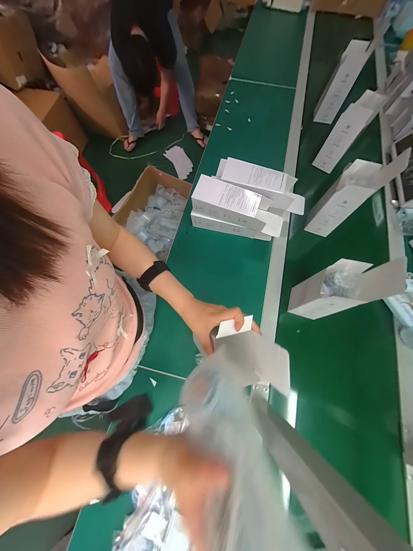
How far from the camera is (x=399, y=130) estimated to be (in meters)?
0.710

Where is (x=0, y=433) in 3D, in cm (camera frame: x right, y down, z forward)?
(-15.7, 12.0, 14.2)

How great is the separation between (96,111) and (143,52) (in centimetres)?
80.9

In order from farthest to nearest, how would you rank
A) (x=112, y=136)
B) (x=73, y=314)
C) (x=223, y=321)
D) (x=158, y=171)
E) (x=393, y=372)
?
1. (x=112, y=136)
2. (x=158, y=171)
3. (x=393, y=372)
4. (x=223, y=321)
5. (x=73, y=314)

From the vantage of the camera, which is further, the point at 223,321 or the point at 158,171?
the point at 158,171

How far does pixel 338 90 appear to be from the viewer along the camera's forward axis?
67.2 centimetres

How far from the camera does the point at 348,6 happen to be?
1.013 metres

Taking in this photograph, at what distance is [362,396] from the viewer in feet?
1.796

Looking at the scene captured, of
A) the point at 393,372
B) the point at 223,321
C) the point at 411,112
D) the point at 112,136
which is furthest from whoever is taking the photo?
the point at 112,136

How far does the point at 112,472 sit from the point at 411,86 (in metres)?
1.349

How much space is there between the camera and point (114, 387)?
14.73 inches

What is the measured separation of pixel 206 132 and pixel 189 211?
5.176 feet

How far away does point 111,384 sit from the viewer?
0.331 m

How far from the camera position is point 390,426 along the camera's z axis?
18.92 inches

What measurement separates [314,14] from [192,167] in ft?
3.618

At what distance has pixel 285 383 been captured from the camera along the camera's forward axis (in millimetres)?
246

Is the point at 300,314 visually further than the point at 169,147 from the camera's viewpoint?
No

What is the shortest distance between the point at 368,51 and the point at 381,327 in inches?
34.50

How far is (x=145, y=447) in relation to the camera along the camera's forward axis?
22.2 cm

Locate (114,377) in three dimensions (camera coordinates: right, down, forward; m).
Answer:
(-0.162, 0.180, 0.331)

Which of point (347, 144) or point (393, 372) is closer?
point (393, 372)

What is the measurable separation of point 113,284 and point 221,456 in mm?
209

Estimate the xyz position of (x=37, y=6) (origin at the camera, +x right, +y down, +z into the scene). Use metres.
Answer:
(-1.035, -1.645, 1.144)
